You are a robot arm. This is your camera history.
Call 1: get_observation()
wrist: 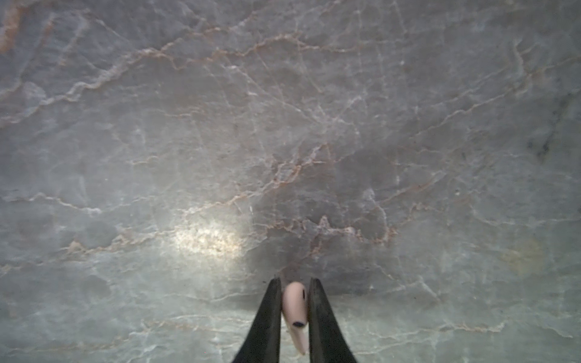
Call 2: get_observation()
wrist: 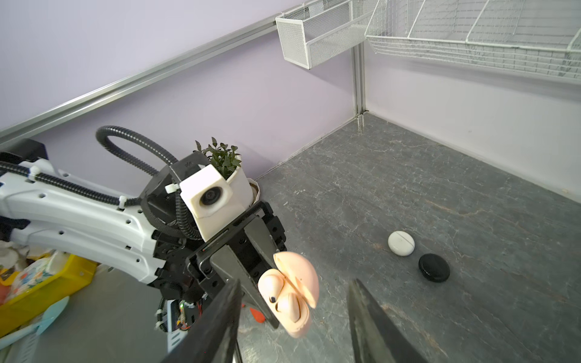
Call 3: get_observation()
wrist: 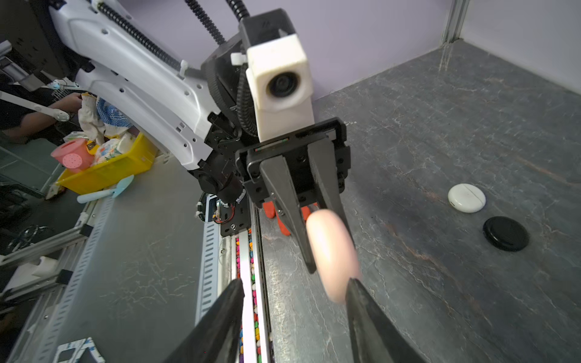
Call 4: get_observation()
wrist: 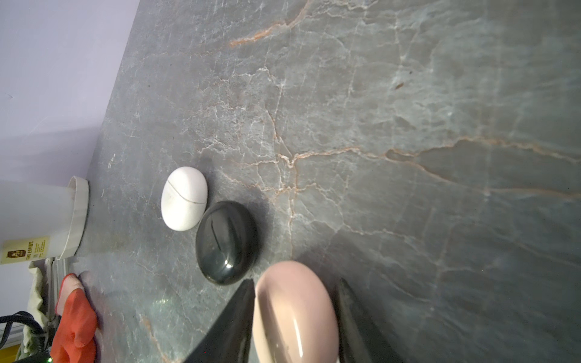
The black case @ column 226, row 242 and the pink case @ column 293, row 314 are 6.1 cm apart.
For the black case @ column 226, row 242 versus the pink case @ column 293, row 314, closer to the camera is the pink case.
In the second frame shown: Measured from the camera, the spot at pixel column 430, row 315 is 35.0 cm away.
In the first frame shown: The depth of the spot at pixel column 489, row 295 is 10.6 cm.
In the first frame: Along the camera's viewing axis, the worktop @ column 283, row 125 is 9.4 cm out.
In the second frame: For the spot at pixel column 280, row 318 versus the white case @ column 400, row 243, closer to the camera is the spot at pixel column 280, row 318.
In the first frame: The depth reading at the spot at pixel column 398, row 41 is 8.9 cm.
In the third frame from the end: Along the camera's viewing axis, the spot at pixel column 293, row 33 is 51.5 cm out.
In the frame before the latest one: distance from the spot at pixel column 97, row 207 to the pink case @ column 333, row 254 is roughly 85.6 cm
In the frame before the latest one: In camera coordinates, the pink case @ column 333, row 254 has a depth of 10.8 cm.
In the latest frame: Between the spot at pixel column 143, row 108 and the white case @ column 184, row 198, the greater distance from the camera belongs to the spot at pixel column 143, row 108.
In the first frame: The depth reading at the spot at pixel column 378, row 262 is 10.3 cm.
